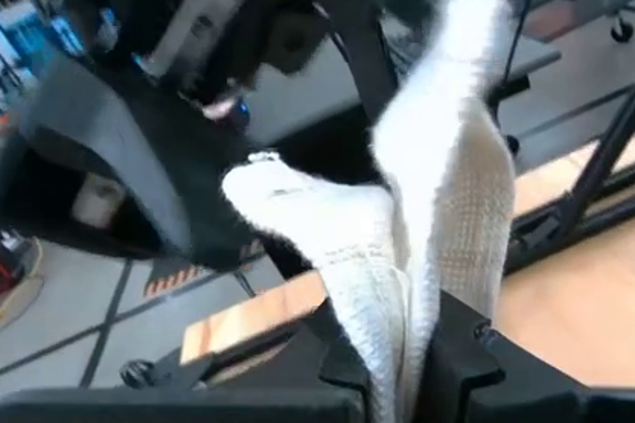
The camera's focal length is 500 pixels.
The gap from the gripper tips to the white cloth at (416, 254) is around 28 millimetres.
